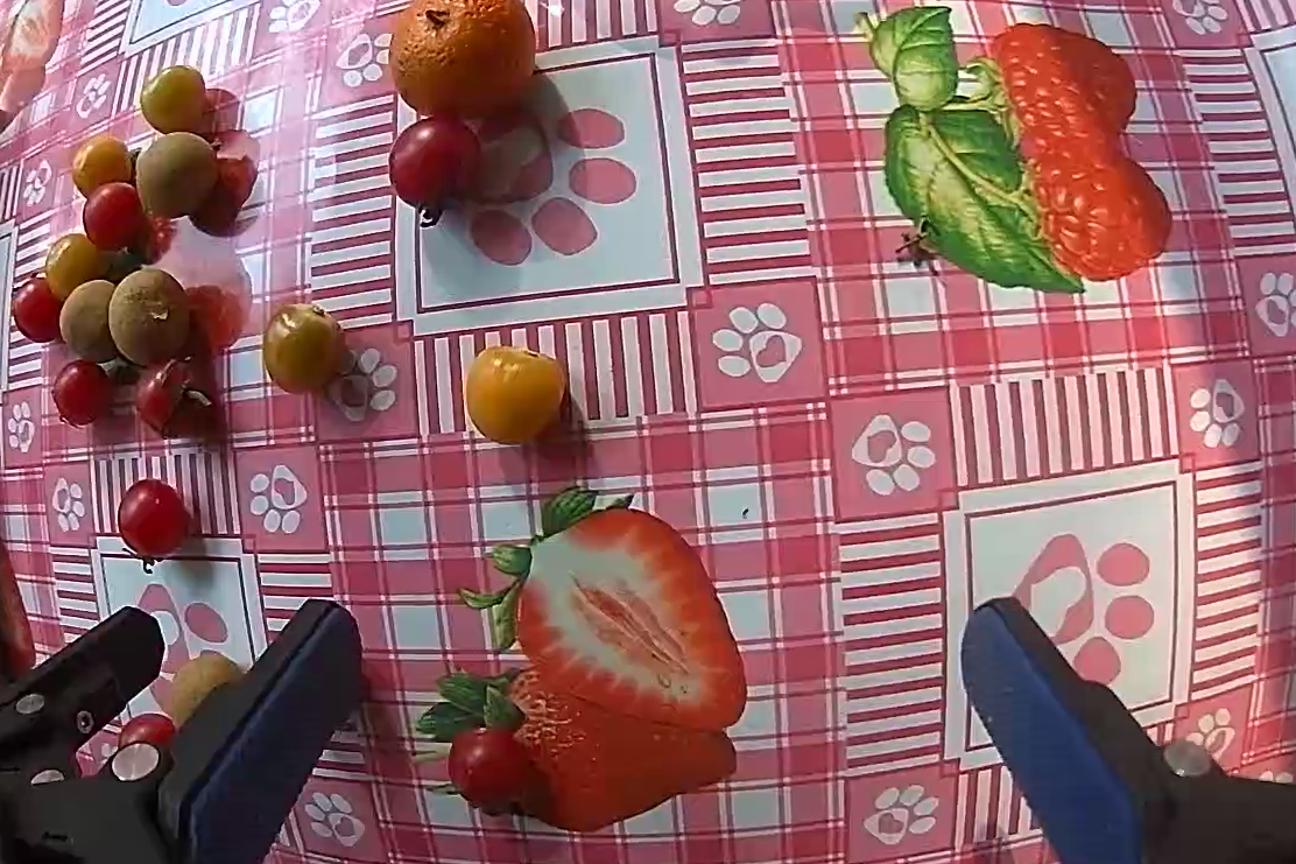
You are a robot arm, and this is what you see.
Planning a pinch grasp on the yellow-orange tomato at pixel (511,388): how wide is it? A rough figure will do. It measures about 2 cm.
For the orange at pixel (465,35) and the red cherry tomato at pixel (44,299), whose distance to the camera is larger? The red cherry tomato, by depth.
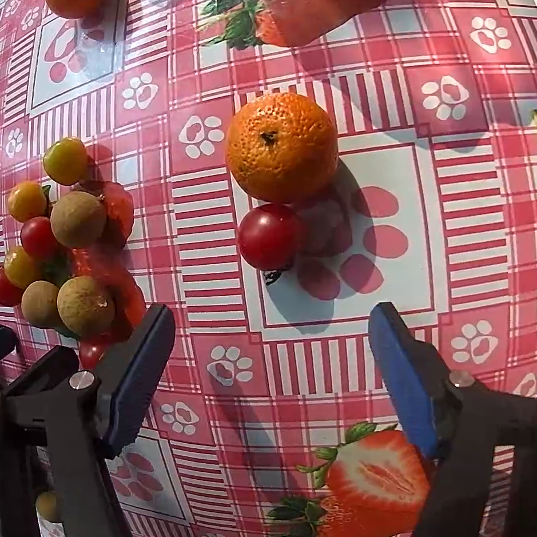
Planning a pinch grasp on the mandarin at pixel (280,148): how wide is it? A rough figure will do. It measures about 3 cm.
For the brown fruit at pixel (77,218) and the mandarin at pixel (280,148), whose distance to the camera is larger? The brown fruit, by depth.
